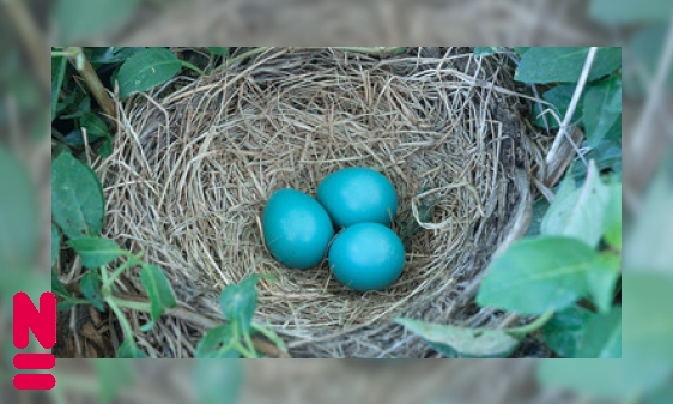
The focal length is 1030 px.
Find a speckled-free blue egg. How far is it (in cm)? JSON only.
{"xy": [296, 229], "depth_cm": 33.9}
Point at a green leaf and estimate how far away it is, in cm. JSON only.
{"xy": [462, 339], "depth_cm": 29.4}
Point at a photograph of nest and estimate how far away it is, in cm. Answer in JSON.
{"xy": [301, 142], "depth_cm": 36.2}
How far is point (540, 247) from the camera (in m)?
0.28
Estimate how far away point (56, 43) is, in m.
0.29
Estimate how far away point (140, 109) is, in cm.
32.6
